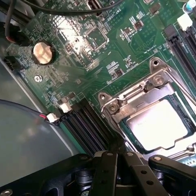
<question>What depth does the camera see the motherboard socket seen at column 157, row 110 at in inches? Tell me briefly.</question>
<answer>Estimated at 5.4 in.</answer>
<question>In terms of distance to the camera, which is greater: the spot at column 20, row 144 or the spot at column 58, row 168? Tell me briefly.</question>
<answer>Probably the spot at column 20, row 144.</answer>
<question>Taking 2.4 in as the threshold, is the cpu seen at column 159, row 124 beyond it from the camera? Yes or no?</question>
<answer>Yes</answer>
